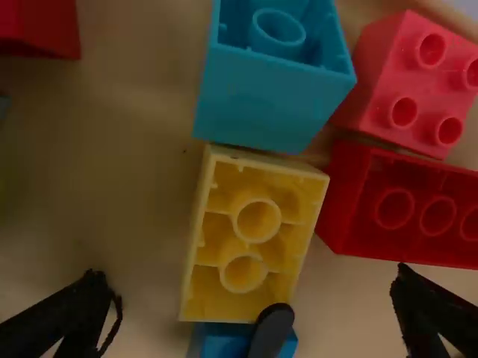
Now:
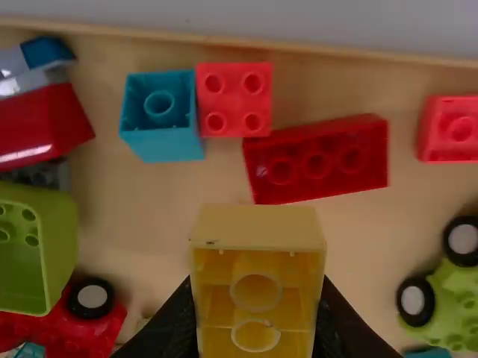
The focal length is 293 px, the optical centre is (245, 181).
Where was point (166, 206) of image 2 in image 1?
[171, 224]
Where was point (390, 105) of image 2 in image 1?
out of view
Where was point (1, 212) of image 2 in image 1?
out of view
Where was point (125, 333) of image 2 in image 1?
out of view
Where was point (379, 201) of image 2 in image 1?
[450, 271]
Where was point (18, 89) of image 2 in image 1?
out of view
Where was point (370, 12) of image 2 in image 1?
out of view
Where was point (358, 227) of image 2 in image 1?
hidden
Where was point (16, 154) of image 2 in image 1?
out of view
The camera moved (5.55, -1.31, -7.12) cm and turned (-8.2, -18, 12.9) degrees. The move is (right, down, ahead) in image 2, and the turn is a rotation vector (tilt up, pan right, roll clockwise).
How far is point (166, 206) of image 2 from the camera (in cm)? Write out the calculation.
Match in image 1: (171, 224)
Lens distortion: small
Corrected for the turn = (171, 224) rotated by (8.2, 18, -12.9) degrees = (271, 186)
Disparity in x = 271 - 166 = 105 px
Pixels from centre = 271 - 245 = 26 px
Depth = (focal length × move right - pixels from centre × move ahead) / disparity = (293 × 5.55 - 26 × (-7.12)) / 105 = (1626.15 - (-185.12)) / 105 = 1811.27 / 105 = 17.3 cm
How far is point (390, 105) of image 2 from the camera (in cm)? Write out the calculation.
Match in image 1: out of view, so can't triangulate
Estimated depth ≈ 14.6 cm
